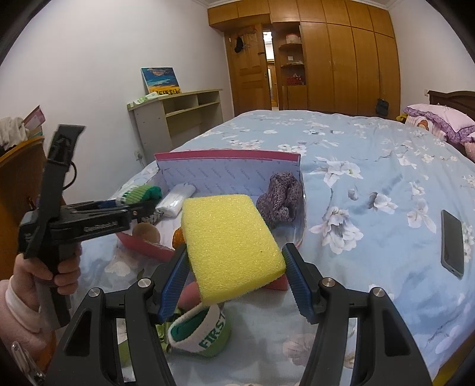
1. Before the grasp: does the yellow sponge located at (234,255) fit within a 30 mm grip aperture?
No
